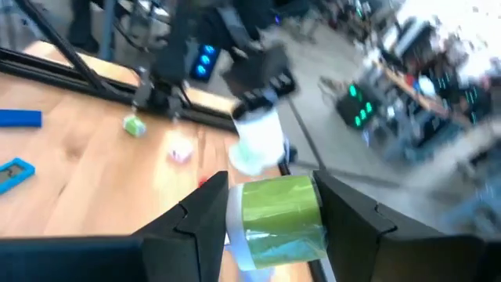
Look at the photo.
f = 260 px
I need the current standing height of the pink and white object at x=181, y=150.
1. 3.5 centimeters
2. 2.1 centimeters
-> 2. 2.1 centimeters
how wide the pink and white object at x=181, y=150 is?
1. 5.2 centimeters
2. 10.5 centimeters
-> 1. 5.2 centimeters
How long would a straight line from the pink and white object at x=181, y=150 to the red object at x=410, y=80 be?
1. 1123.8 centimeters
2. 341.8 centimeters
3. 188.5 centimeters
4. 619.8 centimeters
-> 2. 341.8 centimeters
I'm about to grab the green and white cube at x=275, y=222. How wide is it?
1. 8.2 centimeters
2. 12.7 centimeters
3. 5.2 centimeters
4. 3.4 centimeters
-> 4. 3.4 centimeters
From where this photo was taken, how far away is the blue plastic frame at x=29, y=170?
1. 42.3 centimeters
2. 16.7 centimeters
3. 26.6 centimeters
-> 1. 42.3 centimeters
